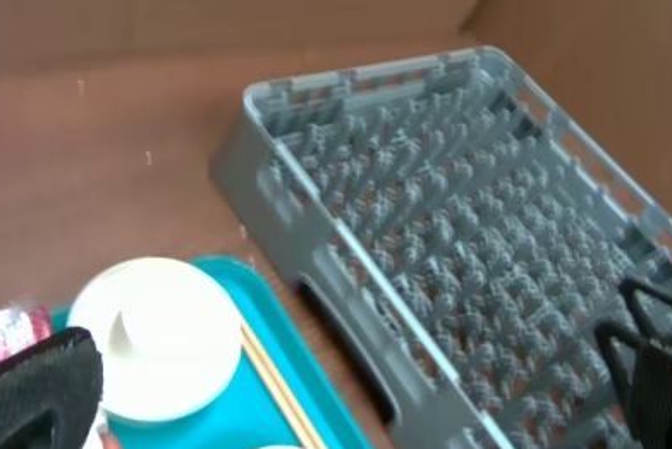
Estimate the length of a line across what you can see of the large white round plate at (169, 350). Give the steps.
Physical span ≈ 12.1 cm
Edges: (130, 261), (191, 411)
Span in pixels = √((191 - 130)² + (411 - 261)²) = 162 px
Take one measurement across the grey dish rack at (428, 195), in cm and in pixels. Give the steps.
Physical span ≈ 46.9 cm
Edges: (279, 81), (607, 407)
Span in pixels = √((607 - 279)² + (407 - 81)²) = 462 px
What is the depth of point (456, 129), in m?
0.795
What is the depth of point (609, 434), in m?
0.534
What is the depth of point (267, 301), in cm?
49.5
